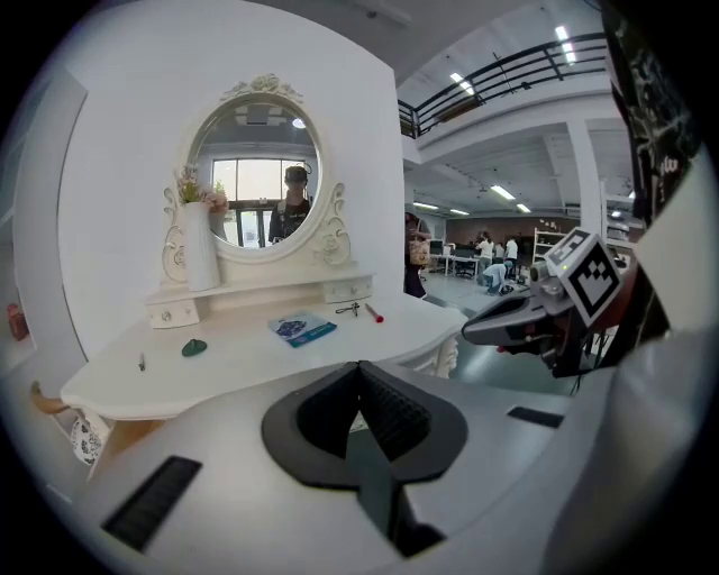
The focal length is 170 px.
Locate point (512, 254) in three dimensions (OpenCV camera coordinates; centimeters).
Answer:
(472.7, -87.3, 404.8)

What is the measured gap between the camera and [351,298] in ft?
1.81

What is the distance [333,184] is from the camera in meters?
0.56

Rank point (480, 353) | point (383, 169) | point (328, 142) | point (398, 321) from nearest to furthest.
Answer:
point (398, 321) < point (328, 142) < point (383, 169) < point (480, 353)

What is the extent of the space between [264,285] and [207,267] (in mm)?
172

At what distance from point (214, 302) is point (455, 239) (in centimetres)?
605.6

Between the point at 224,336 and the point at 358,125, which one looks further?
the point at 358,125

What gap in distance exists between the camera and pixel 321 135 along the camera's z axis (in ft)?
1.64

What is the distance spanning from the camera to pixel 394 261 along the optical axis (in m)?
0.79

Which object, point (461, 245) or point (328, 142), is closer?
point (328, 142)

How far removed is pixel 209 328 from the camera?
0.35 metres

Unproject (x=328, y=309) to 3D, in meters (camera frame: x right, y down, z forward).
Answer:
(-0.085, 0.078, 0.492)

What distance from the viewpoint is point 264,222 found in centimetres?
52.0

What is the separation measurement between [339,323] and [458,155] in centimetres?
344.2

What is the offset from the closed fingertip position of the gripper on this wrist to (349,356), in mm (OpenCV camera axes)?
(-21, 77, 175)

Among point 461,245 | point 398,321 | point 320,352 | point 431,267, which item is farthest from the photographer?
point 431,267

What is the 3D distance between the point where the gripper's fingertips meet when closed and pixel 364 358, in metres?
0.19

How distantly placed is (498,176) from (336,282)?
475.4 centimetres

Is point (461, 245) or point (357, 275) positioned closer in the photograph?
point (357, 275)

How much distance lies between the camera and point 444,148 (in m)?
2.22

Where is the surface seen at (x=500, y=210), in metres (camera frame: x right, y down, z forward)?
(4.780, -2.428, 4.407)

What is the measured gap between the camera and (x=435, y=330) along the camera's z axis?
360mm

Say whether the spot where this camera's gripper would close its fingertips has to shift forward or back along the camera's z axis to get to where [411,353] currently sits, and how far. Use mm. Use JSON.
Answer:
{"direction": "forward", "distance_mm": 184}

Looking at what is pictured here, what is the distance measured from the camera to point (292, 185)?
1.754 feet

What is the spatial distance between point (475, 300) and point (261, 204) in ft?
12.30

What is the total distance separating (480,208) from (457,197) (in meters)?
1.10

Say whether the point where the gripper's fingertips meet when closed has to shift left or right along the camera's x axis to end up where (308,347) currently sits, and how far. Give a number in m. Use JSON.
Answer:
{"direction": "left", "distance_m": 0.102}
